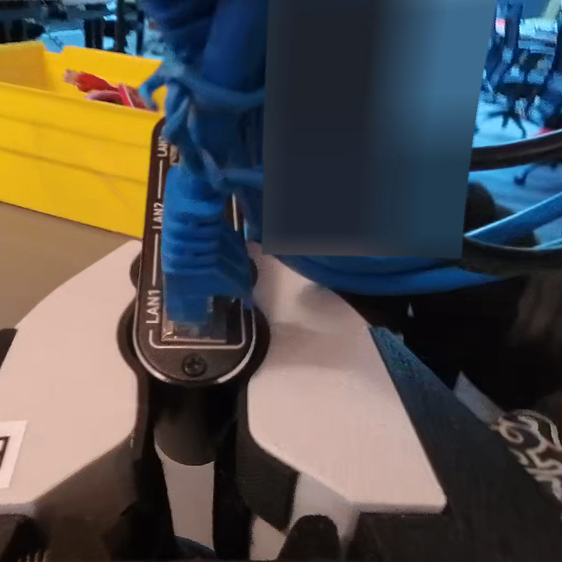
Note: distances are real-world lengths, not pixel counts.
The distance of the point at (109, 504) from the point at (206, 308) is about 3.6 centimeters.
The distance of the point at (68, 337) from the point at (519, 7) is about 509.9 centimeters.
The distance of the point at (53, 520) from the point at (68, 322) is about 4.1 centimeters.
